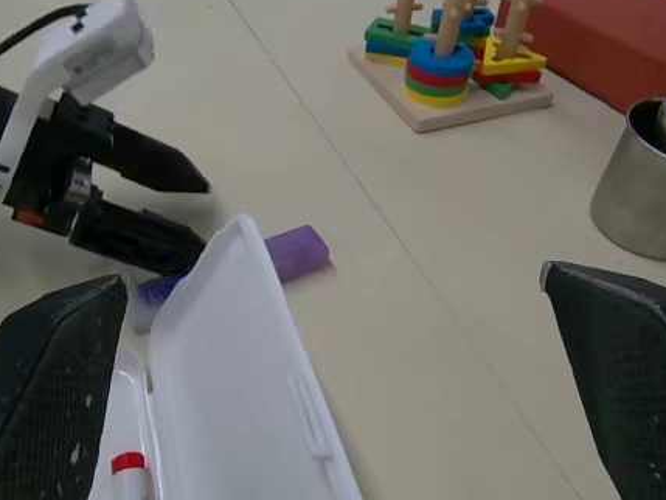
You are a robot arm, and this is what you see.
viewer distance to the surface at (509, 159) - 45.0 cm
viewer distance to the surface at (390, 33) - 50.9 cm
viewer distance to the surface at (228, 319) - 23.8 cm
